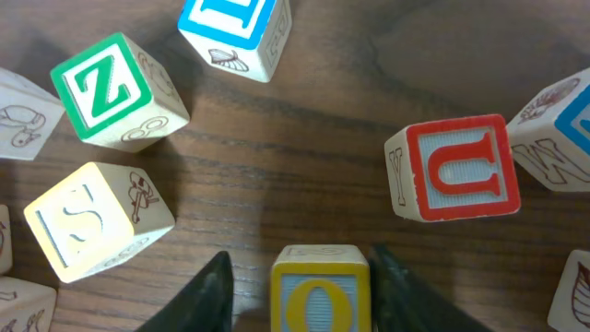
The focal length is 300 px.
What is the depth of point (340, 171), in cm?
12.2
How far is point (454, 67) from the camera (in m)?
0.122
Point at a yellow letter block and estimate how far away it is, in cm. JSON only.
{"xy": [101, 216], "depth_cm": 9.6}
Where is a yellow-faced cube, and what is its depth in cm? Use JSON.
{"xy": [320, 281], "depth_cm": 8.7}
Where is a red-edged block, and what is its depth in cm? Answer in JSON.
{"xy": [452, 174], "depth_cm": 8.9}
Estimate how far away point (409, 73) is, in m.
0.124
